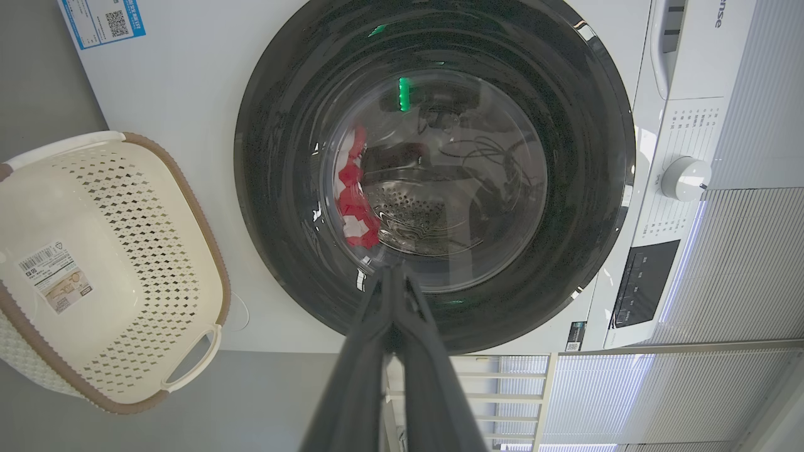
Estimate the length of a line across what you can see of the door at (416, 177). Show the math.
Actual span ≈ 43.1 cm
Endpoints: (235, 177), (632, 177)
Apparent span = 632 - 235 = 397 px
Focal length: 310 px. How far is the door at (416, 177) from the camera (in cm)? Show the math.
Distance from the camera = focal length * actual span / apparent span = 310 * 43.1 / 397 = 33.7 cm
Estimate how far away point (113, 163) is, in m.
0.348
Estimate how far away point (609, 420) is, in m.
1.599
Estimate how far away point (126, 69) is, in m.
0.347
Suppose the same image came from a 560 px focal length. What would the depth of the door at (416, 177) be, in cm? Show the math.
Distance from the camera = focal length * actual span / apparent span = 560 * 43.1 / 397 = 60.8 cm
